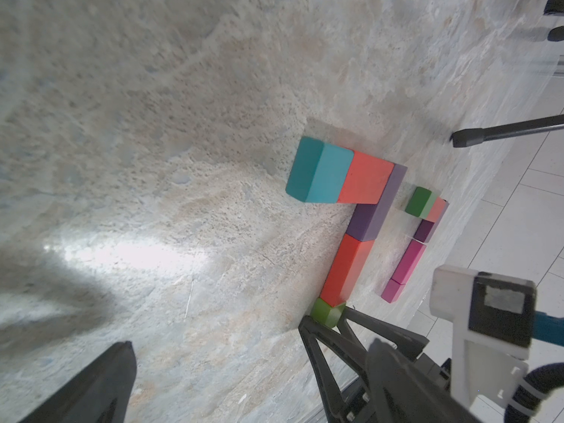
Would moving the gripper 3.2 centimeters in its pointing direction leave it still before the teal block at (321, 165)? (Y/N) Y
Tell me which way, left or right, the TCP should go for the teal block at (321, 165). Should be right.
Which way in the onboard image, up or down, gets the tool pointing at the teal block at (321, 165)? Move up in the image.
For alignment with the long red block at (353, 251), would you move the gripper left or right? The long red block at (353, 251)? right.
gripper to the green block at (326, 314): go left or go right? right
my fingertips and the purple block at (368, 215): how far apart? Around 13.7 centimeters to the purple block at (368, 215).
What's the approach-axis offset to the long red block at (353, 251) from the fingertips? Close to 10.1 centimeters.
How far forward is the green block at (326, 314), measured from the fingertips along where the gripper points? Looks like 9.2 centimeters.
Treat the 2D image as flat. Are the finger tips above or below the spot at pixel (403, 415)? The finger tips appear above the spot at pixel (403, 415) in the 2D image.
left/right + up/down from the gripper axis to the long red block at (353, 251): You'd move 8.0 centimeters right and 3.0 centimeters down.
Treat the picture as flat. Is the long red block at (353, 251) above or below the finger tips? The long red block at (353, 251) appears above the finger tips in the picture.
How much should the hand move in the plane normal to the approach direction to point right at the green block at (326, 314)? Go 6.3 centimeters right and 8.4 centimeters down.
